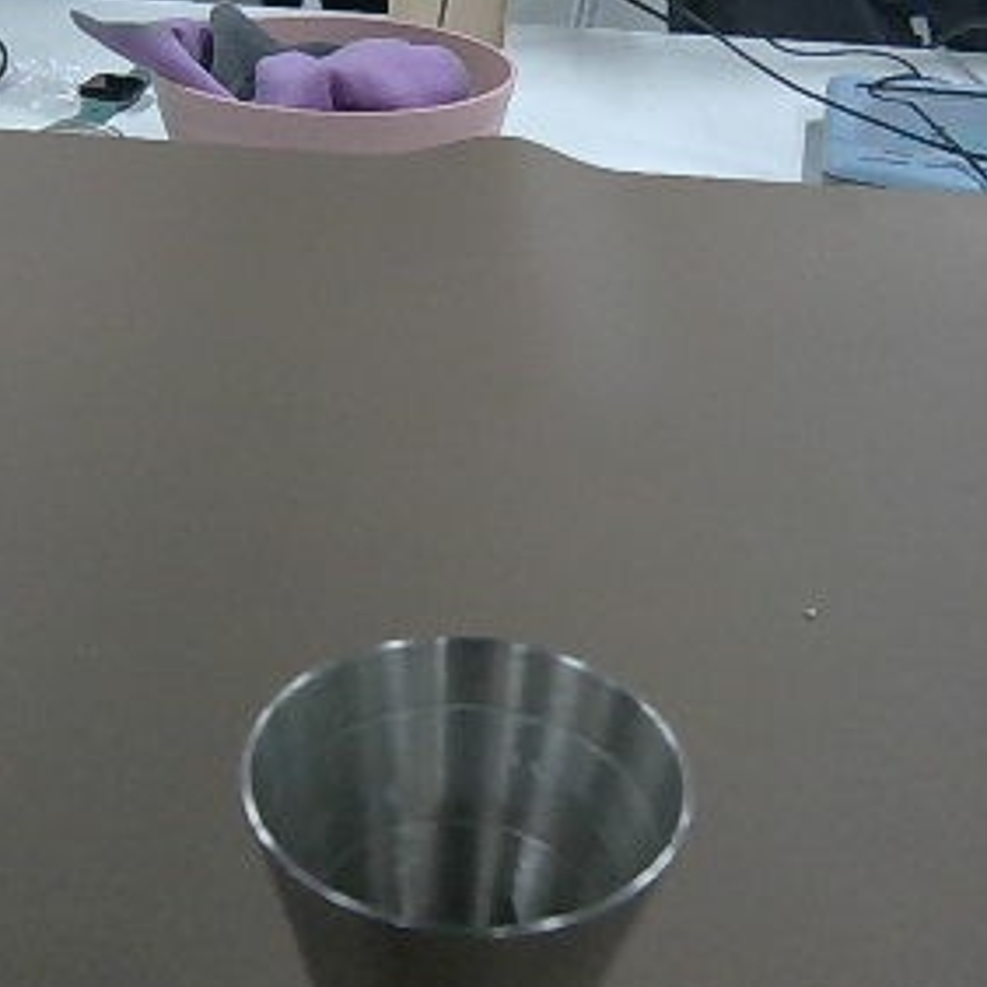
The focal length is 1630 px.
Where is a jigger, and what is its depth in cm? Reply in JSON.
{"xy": [463, 869], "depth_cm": 19.6}
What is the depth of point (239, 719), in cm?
35.9
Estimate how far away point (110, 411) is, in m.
0.49
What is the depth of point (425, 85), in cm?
84.3
